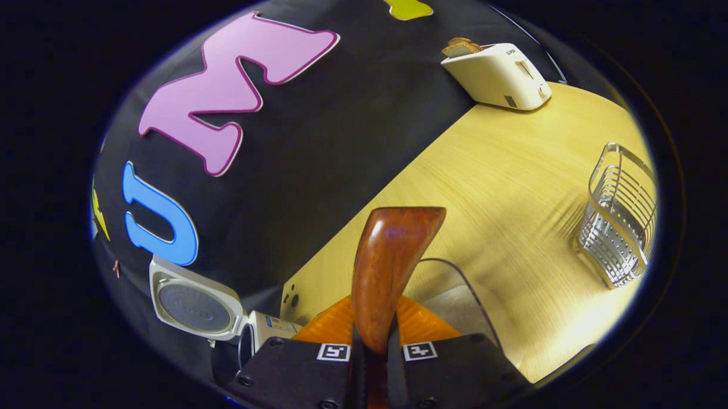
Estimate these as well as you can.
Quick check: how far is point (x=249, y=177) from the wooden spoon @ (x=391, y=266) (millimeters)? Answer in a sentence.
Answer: Point (x=249, y=177) and the wooden spoon @ (x=391, y=266) sit about 361 mm from each other.
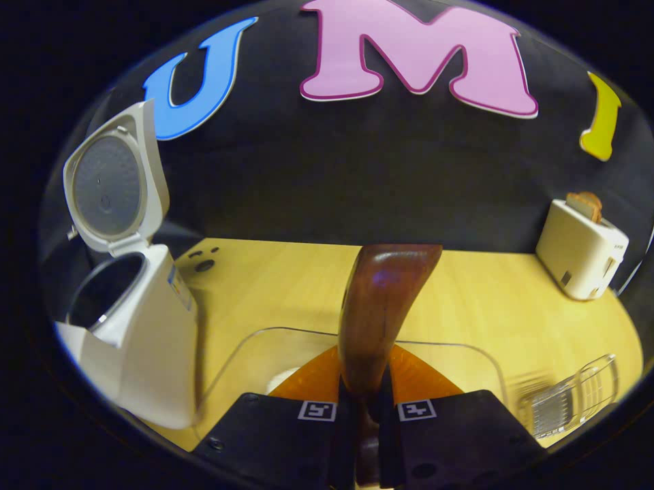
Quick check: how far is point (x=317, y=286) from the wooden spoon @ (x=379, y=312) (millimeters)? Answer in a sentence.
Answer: Point (x=317, y=286) and the wooden spoon @ (x=379, y=312) sit about 324 mm from each other.
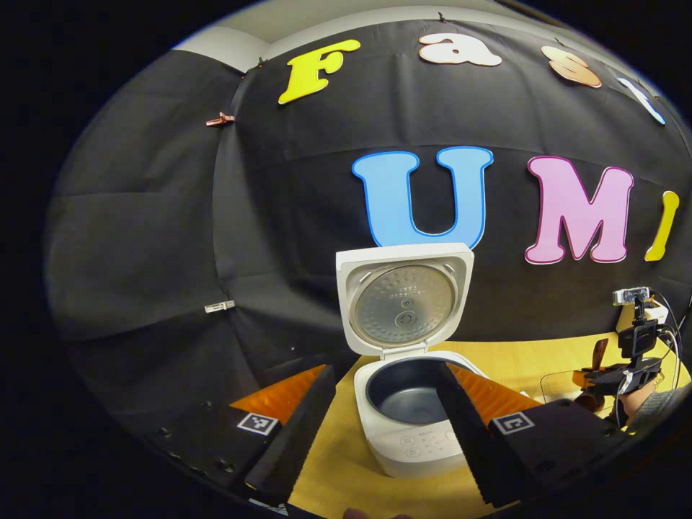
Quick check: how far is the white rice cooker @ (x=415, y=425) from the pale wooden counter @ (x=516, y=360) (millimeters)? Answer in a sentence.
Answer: The white rice cooker @ (x=415, y=425) and the pale wooden counter @ (x=516, y=360) sit about 389 mm from each other.
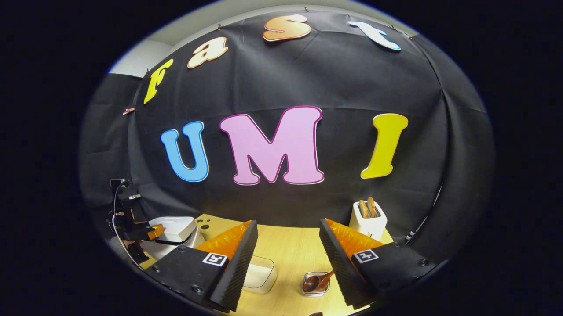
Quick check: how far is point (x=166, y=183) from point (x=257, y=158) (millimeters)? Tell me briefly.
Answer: Point (x=166, y=183) and point (x=257, y=158) sit about 588 mm from each other.
